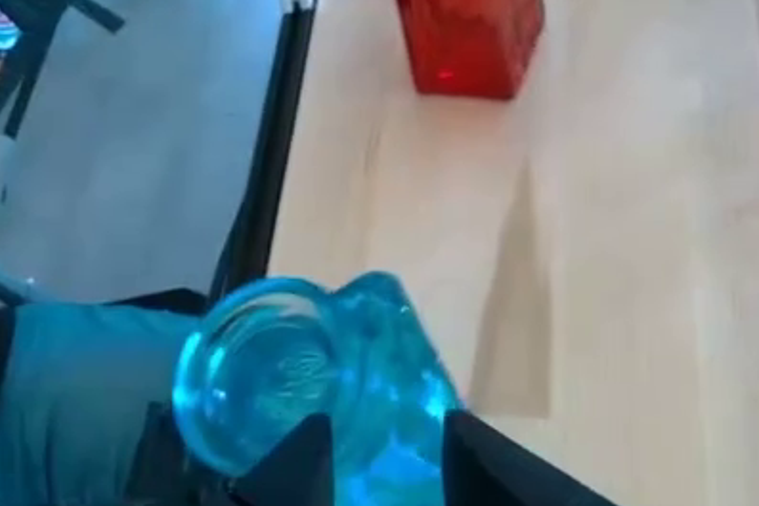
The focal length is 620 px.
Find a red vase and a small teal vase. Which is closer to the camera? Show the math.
Red vase: at (473, 27), depth ≈ 26.6 cm
Small teal vase: at (303, 350), depth ≈ 15.1 cm
Depths: 15.1 < 26.6
Closer: small teal vase
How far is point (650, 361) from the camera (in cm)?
22.7
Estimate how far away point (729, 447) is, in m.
0.208
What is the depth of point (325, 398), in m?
0.150
